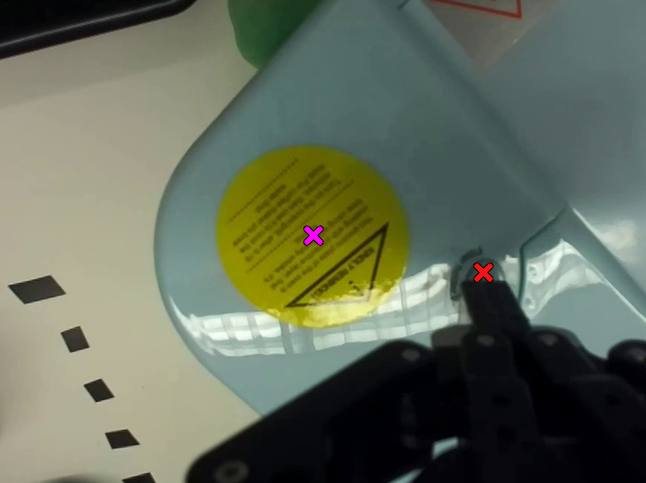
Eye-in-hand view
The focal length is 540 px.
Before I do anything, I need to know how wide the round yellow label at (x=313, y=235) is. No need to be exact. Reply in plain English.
In reality, the round yellow label at (x=313, y=235) is 6 centimeters wide.

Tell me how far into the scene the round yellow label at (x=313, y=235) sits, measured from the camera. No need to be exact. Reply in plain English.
The range from the camera to the round yellow label at (x=313, y=235) is 18 centimeters.

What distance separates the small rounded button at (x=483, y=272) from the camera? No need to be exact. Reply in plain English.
Measured from the camera, the small rounded button at (x=483, y=272) is 18 centimeters away.

